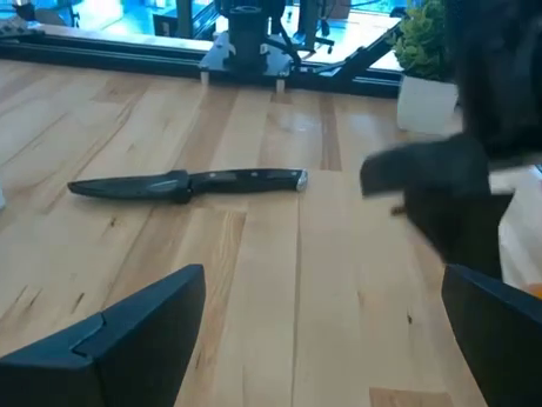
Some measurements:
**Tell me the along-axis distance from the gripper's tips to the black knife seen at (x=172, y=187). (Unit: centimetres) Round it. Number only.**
21

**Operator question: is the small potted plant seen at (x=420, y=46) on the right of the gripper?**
yes

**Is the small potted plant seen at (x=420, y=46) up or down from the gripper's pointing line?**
up

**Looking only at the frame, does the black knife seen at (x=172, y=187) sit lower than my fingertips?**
no

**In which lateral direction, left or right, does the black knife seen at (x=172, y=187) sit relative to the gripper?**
left

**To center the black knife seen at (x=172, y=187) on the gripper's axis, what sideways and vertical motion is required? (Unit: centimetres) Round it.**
left 11, down 3

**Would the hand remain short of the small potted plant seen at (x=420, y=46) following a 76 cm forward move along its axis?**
no

